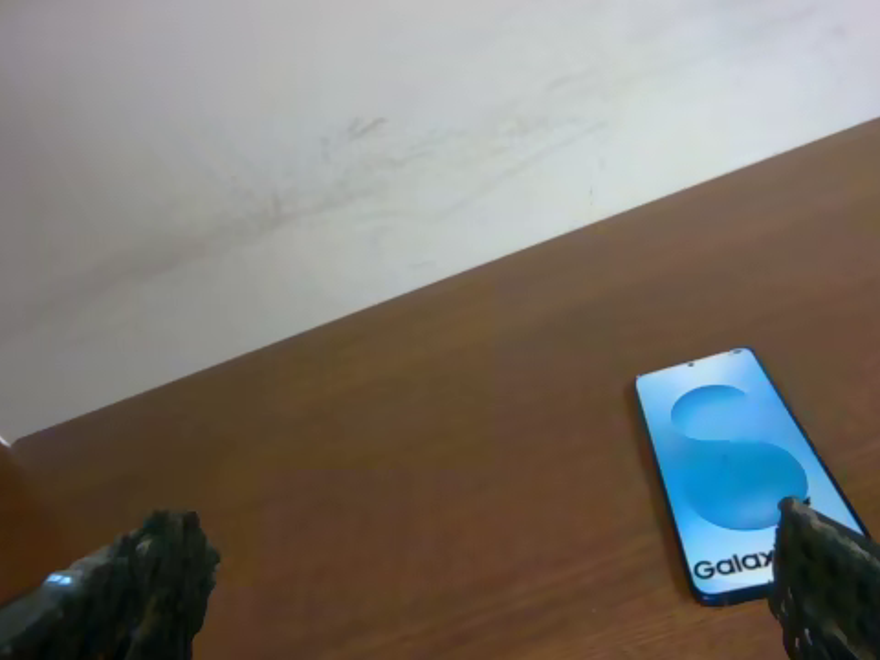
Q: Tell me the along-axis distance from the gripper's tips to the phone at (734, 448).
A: 17.7 centimetres
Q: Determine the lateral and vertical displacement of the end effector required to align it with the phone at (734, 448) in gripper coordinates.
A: right: 12.3 centimetres / down: 11.6 centimetres
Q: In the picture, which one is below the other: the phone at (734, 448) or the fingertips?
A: the fingertips
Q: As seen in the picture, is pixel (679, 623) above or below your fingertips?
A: below
